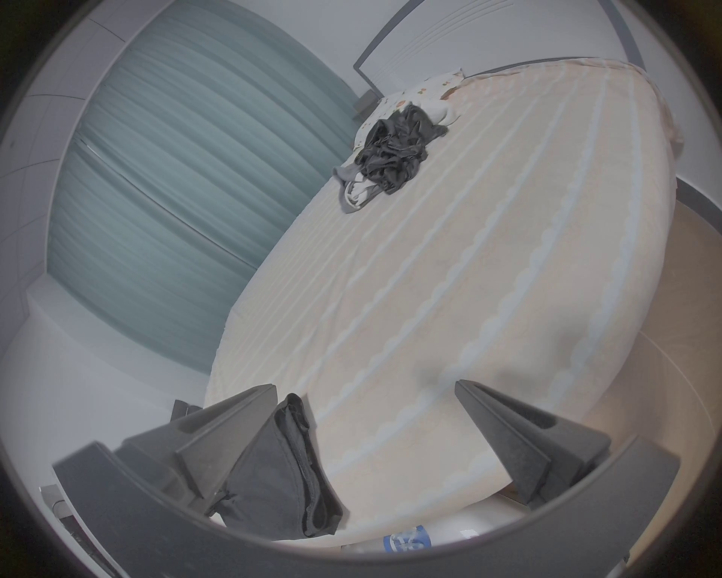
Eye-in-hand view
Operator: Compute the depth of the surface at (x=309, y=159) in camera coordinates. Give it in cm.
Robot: Approximately 134.8 cm.
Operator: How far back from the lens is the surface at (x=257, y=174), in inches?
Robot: Approximately 49.8 in.
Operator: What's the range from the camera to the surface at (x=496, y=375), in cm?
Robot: Approximately 13.3 cm.
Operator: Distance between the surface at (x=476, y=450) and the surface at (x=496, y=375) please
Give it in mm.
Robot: Approximately 64 mm.
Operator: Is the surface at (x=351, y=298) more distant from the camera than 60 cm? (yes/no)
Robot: No.
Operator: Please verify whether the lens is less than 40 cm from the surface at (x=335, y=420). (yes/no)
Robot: Yes.
